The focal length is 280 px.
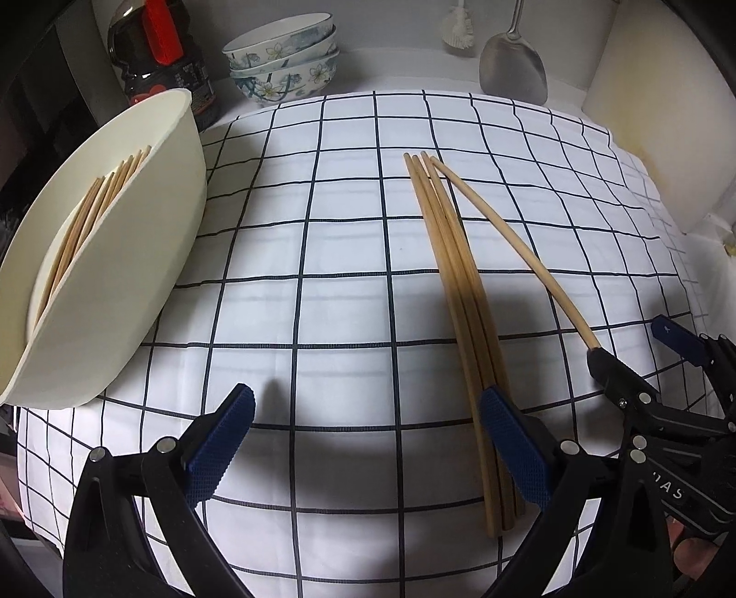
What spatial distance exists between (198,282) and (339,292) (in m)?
0.088

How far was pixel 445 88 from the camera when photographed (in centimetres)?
26.7

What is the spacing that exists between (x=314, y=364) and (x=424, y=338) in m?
0.053

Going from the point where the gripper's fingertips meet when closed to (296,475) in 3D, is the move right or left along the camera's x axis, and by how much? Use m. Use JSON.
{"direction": "left", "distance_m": 0.032}

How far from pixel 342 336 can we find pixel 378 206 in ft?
0.283

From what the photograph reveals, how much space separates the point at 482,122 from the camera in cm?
20.2

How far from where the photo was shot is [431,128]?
201mm

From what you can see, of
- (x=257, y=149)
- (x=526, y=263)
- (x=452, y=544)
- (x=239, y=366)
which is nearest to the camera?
(x=452, y=544)

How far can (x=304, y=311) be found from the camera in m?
0.140

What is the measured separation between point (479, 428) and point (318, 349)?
84 mm

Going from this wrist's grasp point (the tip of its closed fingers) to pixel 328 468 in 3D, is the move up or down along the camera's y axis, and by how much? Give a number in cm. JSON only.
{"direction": "down", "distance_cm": 3.5}

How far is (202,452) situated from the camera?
64mm

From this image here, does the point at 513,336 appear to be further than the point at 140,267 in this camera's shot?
Yes

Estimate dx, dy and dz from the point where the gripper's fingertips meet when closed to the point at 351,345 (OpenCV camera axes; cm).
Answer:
(-0.8, -1.7, 0.2)

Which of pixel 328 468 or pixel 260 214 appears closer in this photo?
pixel 328 468

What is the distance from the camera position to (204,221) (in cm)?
17.0

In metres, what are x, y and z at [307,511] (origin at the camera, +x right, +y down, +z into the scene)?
(-0.026, 0.090, 0.099)

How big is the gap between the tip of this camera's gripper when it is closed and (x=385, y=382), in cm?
1.0

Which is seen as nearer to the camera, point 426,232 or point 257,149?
point 426,232

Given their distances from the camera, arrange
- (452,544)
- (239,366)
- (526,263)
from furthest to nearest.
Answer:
(526,263) > (239,366) > (452,544)

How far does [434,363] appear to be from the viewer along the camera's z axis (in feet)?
0.420

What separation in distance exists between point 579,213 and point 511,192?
0.209ft

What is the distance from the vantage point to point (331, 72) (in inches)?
8.50

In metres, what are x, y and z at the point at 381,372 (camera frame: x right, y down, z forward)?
(0.006, 0.030, 0.127)

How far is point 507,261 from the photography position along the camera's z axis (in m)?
0.150

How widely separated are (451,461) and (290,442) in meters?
0.072

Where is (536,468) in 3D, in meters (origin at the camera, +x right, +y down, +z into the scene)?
(0.048, 0.046, 0.061)
